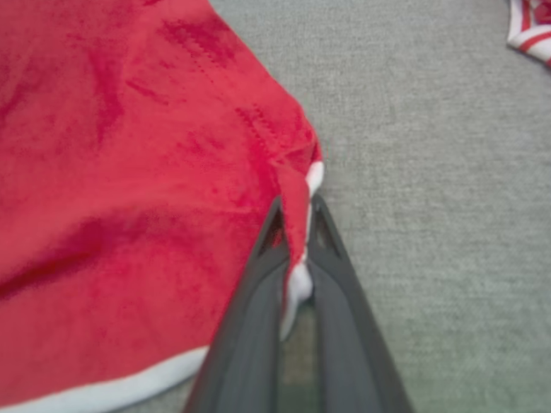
Q: What's the z-distance of the point at (63, 68) from the camera? Give it in centimeters. Answer in JSON.
A: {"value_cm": 11.6}
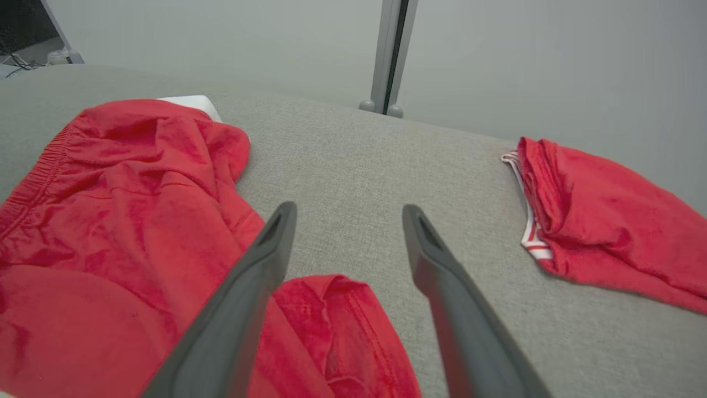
Q: What's the z-distance of the garment at (111, 221) from the camera? Give it in centimeters. Answer in JSON.
A: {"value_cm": 19.1}
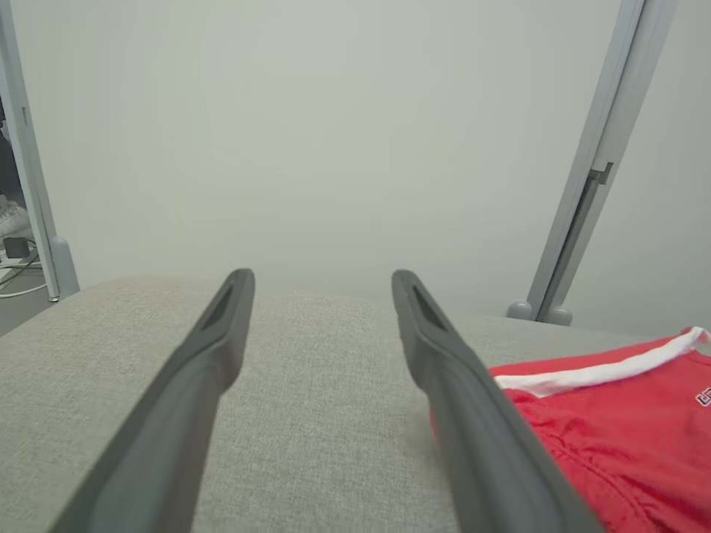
Q: What's the z-distance of the metal frame post at (590, 178) from the camera? Give it in centimeters. Answer in JSON.
A: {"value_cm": 60.9}
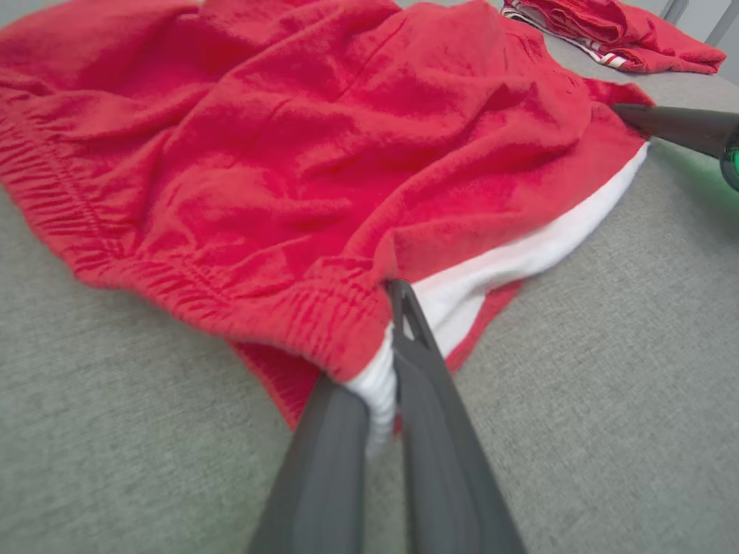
Q: What's the z-distance of the point at (204, 119) from the camera? Give it in centimeters. Answer in JSON.
A: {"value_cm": 15.4}
